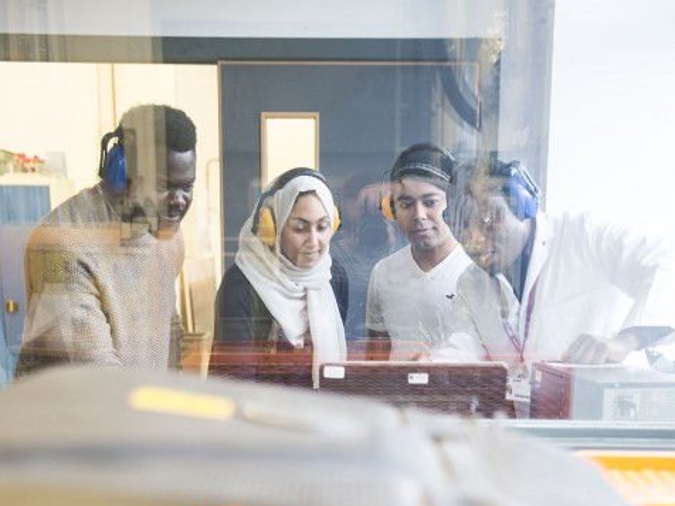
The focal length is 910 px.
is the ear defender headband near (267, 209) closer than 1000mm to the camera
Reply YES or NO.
NO
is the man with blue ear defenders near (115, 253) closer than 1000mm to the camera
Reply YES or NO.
NO
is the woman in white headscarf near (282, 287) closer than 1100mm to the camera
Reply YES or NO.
NO
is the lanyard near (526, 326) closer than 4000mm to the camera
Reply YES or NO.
YES
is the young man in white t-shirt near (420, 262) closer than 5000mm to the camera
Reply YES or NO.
YES
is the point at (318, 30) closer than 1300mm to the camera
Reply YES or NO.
NO
